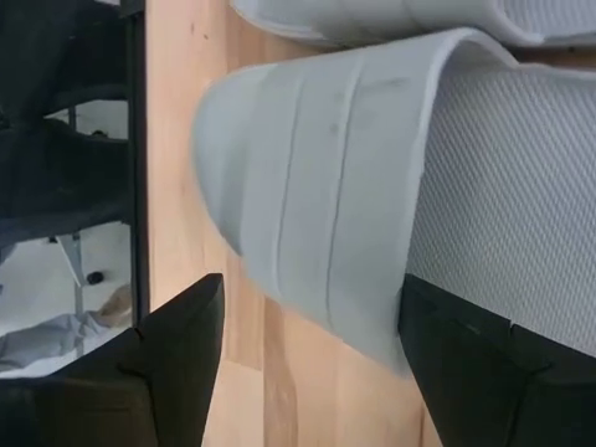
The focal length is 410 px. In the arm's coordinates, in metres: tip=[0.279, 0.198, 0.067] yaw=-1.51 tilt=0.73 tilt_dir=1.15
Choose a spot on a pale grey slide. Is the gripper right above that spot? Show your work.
Pale grey slide: pixel (319, 186)
Where the gripper would land: (344, 280)
Error right in the image ~ -0.009 m
Error up in the image ~ 0.028 m
Image right, in the arm's axes = (cos(yaw), sin(yaw)) = (cos(-1.51), sin(-1.51)) = (0.061, -0.998)
Image up, in the arm's axes = (-sin(yaw), cos(yaw)) = (0.998, 0.061)
Move = error right * image right + error up * image up = -0.009 * (0.061, -0.998) + 0.028 * (0.998, 0.061) = (0.027, 0.011) m
Goal = tip + move = (0.279, 0.198) + (0.027, 0.011) = (0.306, 0.209) m
Distance to move = sqrt(0.027**2 + 0.011**2) = 0.029 m
Lined up (within 0.02 m)? 0.029 >= 0.02, so no
